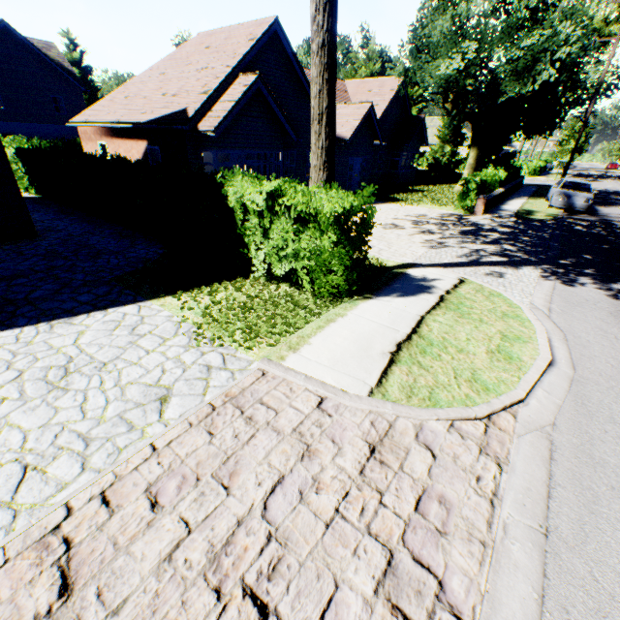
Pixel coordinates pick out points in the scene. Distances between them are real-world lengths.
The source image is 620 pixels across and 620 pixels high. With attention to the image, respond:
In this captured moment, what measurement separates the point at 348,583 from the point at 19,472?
10.9ft

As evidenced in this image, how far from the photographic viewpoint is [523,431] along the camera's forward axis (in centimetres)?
381

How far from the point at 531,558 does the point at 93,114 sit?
75.5ft

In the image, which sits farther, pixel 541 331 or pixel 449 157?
pixel 449 157

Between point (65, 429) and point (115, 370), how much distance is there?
3.46ft

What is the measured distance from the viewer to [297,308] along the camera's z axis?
20.6 feet

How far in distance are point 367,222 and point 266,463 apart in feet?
15.6

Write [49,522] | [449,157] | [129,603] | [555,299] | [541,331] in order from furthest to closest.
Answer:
[449,157] > [555,299] > [541,331] > [49,522] > [129,603]

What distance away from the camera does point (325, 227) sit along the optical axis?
18.6 ft

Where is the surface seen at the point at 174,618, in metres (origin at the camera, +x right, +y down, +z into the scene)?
(-0.95, 2.16, 2.17)

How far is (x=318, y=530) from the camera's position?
2.71m

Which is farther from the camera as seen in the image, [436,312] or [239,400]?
[436,312]

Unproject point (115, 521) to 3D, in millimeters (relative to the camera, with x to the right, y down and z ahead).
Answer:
(-1714, 1868, 2736)

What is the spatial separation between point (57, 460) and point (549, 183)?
45.8 metres

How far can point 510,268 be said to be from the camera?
29.5ft

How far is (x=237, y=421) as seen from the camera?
376cm

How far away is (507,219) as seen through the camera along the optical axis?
1536cm

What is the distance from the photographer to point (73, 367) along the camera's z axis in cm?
453

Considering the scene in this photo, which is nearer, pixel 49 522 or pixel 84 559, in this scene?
pixel 84 559

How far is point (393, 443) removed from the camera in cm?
354

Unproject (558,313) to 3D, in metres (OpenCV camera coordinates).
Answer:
(5.34, 0.07, 6.66)

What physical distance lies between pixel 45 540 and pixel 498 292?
8510mm

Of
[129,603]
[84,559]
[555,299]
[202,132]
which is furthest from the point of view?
[202,132]
